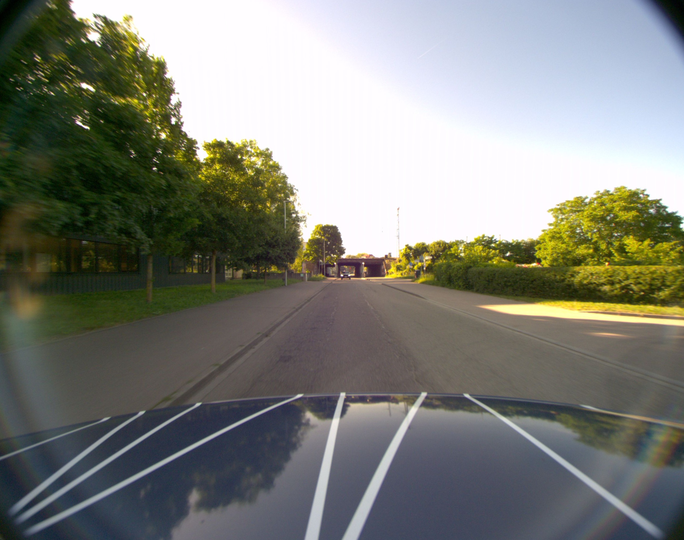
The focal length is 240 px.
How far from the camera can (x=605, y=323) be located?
764 centimetres

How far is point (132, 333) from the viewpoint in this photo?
20.4 ft

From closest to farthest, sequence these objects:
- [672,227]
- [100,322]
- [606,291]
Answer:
1. [100,322]
2. [606,291]
3. [672,227]

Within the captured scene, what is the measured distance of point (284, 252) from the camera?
19966 mm

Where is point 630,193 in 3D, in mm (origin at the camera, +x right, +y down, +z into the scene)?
(39620, -10877, 33145)

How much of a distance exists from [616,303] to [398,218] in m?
68.0

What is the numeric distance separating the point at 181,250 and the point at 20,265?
6.39 metres

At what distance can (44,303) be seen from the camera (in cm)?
872

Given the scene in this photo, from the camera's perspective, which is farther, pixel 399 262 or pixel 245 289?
pixel 399 262

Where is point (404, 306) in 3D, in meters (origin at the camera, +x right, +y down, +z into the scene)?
(2.99, 1.66, 11.83)

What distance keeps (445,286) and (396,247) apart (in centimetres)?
5581

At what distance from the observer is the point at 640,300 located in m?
9.95

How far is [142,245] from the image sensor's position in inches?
282

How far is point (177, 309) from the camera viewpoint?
29.0 ft

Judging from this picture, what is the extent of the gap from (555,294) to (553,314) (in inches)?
144

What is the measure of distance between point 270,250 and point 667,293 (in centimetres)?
2235

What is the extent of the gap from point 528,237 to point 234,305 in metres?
82.3

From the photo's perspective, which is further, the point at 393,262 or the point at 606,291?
the point at 393,262

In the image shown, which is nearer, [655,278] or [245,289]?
[655,278]

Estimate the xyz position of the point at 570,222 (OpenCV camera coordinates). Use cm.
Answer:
(3477, -772, 3679)

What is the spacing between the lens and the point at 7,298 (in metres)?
8.89

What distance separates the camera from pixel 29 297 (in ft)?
31.4

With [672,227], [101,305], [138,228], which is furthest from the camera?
[672,227]
